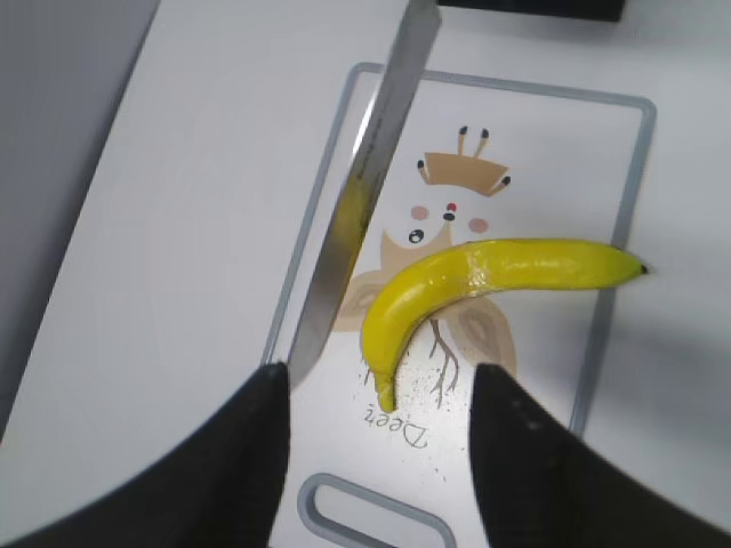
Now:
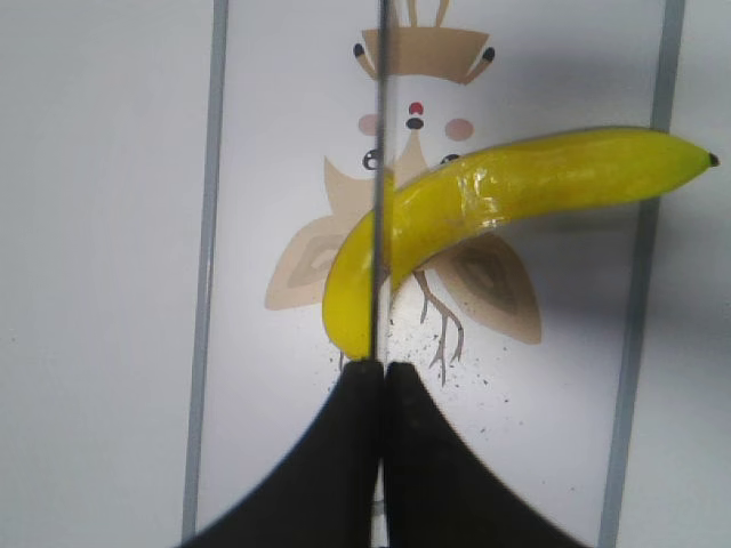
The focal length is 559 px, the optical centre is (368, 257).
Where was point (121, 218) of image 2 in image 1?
[236, 250]
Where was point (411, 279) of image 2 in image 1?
[428, 323]
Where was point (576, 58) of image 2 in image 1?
[564, 192]
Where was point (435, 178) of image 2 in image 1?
[452, 252]
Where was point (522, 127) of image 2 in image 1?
[522, 231]
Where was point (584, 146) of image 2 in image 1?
[555, 246]
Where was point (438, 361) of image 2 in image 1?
[437, 389]
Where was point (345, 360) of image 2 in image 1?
[370, 376]
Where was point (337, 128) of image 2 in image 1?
[396, 212]
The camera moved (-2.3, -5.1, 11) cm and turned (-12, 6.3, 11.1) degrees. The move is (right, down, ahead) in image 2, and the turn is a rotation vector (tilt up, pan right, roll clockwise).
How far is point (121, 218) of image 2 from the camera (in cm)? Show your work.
Same point in image 1: (236, 250)
Lens distortion: small
With the camera's turn undone = (236, 250) rotated by (12, -6.3, -11.1) degrees = (155, 163)
Parallax in y = 163 − 218 = -55 px
Pixels from centre = 163 − 257 = -94 px
Depth = (focal length × move down − pixels from centre × move ahead) ÷ parallax = (559 × (-5.1) − (-94) × 11) ÷ (-55) = (-2850.9 − (-1034)) ÷ (-55) = -1816.9 ÷ (-55) = 33.0 cm
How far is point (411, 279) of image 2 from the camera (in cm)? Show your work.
Same point in image 1: (428, 323)
Lens distortion: small
With the camera's turn undone = (428, 323) rotated by (12, -6.3, -11.1) degrees = (367, 199)
Parallax in y = 199 − 279 = -80 px
Pixels from centre = 199 − 257 = -58 px
Depth = (focal length × move down − pixels from centre × move ahead) ÷ parallax = (559 × (-5.1) − (-58) × 11) ÷ (-80) = (-2850.9 − (-638)) ÷ (-80) = -2212.9 ÷ (-80) = 27.7 cm
